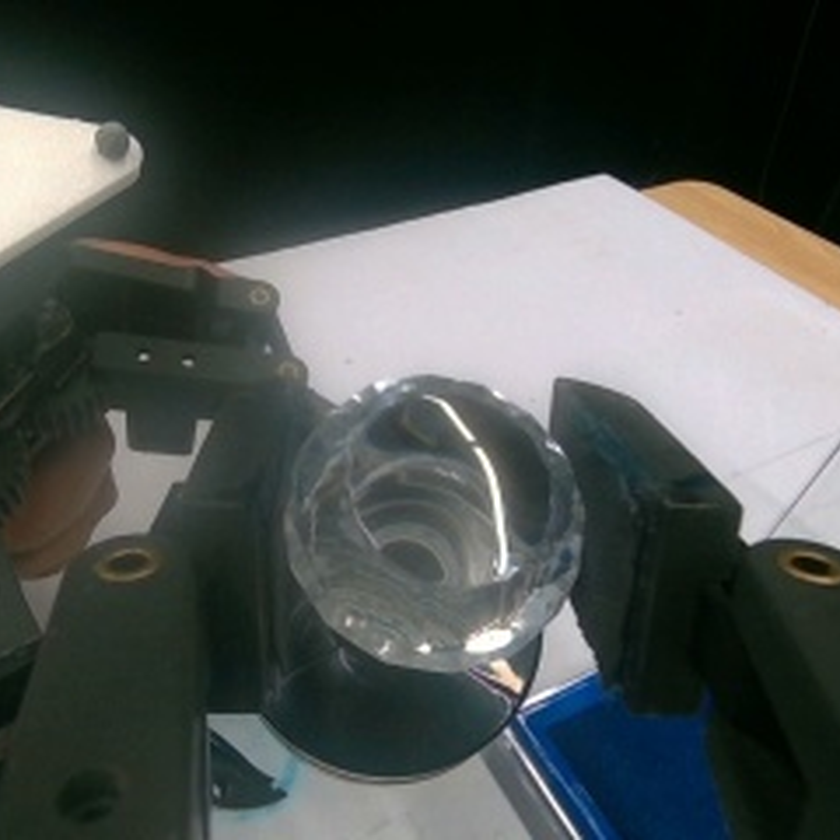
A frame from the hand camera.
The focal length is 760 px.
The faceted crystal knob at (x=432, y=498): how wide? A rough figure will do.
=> 34mm
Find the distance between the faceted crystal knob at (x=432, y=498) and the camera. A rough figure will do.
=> 91mm
